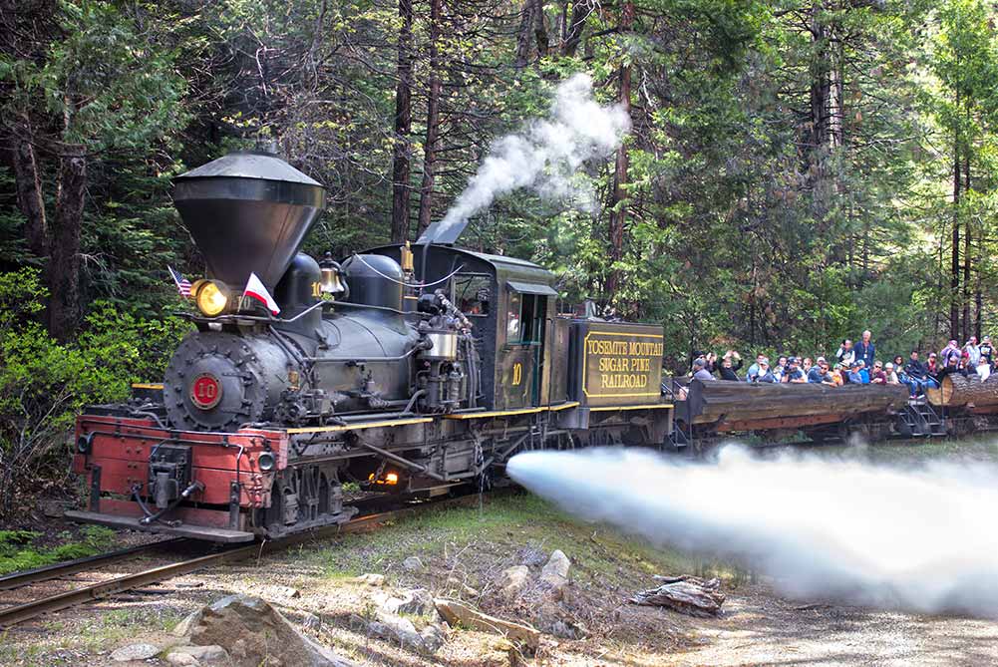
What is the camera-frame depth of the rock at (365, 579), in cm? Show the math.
Opposite edges: (350, 579), (385, 579)
Actual size parallel to the image plane ≈ 30.3 cm
Apparent size = 385 - 350 = 35 px
Focal length ≈ 950 px
Distance from the camera = focal length · actual size / apparent size = 950 · 30.3 / 35 = 822.4 cm
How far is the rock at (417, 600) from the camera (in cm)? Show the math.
Opposite edges: (397, 605), (434, 605)
Actual size parallel to the image plane ≈ 29.4 cm
Apparent size = 434 - 397 = 37 px
Distance from the camera = focal length · actual size / apparent size = 950 · 29.4 / 37 = 754.9 cm
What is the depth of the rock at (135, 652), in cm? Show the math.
Opposite edges: (110, 653), (161, 650)
Actual size parallel to the image plane ≈ 30.2 cm
Apparent size = √((161 - 110)² + (653 - 650)²) = 51 px
Distance from the camera = focal length · actual size / apparent size = 950 · 30.2 / 51 = 562.5 cm
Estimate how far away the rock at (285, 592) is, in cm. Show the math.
Opposite edges: (274, 590), (301, 595)
Actual size parallel to the image plane ≈ 21.7 cm
Apparent size = √((301 - 274)² + (595 - 590)²) = 27 px
Distance from the camera = focal length · actual size / apparent size = 950 · 21.7 / 27 = 763.5 cm
